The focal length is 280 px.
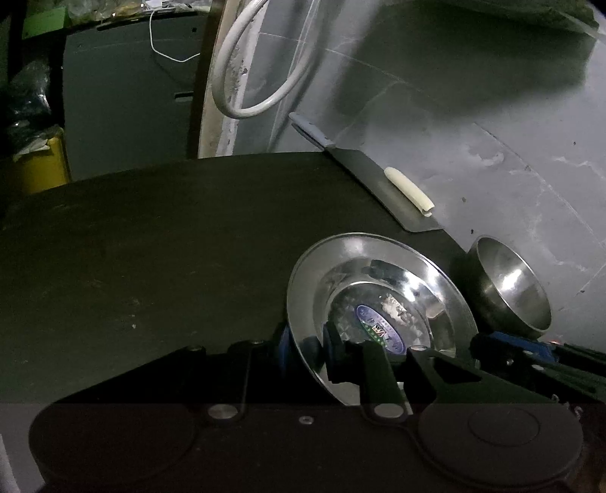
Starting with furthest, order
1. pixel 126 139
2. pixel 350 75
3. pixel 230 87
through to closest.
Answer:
pixel 126 139, pixel 230 87, pixel 350 75

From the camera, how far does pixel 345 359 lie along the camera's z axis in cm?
10.4

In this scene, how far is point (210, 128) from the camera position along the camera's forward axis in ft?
1.782

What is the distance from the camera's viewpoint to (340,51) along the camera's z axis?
38.6cm

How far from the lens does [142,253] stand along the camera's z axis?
0.185m

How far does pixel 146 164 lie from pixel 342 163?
78.1 cm

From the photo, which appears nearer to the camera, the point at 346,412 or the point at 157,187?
the point at 346,412

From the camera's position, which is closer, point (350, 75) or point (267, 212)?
point (267, 212)

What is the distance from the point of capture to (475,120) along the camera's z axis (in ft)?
0.890

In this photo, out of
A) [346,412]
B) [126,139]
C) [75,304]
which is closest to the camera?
[346,412]

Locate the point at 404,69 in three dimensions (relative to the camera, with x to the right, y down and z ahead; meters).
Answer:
(0.137, -0.272, 0.317)

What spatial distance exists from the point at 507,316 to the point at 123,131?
999 millimetres

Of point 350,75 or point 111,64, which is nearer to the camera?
point 350,75

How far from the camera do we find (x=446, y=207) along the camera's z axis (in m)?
0.341

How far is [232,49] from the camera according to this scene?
0.980 feet

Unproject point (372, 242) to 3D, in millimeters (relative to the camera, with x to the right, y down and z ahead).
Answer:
(51, -15, 219)

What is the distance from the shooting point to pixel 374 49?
13.34 inches

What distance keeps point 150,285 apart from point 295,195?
0.575 feet

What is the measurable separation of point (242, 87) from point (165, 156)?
1.709ft

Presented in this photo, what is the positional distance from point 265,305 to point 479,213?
0.934ft

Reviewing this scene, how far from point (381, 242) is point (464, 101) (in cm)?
23.5

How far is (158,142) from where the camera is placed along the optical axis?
0.791m

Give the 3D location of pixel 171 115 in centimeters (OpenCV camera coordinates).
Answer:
(-43.6, -46.6, 74.9)
